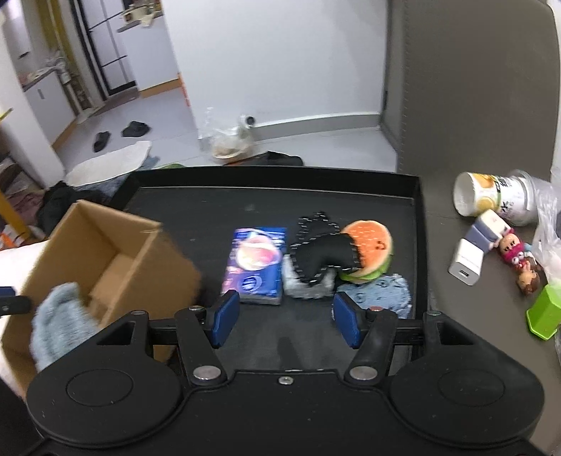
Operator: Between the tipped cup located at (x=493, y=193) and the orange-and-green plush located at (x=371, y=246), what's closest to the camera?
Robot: the orange-and-green plush
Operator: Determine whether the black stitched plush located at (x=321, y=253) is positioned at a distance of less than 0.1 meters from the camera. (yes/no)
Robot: no
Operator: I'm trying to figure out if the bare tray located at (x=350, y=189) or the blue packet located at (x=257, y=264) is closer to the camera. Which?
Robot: the blue packet
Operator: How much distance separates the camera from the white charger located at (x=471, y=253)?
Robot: 0.252 meters
